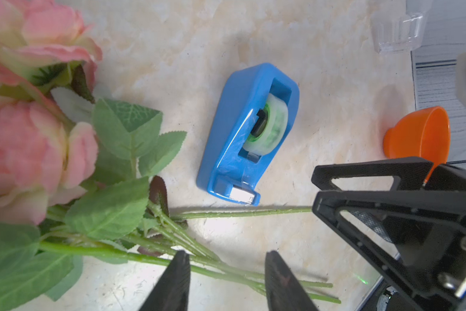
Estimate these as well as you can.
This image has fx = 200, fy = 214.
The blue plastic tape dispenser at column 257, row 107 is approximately 6.3 cm in width.
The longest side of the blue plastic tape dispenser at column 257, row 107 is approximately 10.9 cm.
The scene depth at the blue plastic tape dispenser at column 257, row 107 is 16.0 cm.
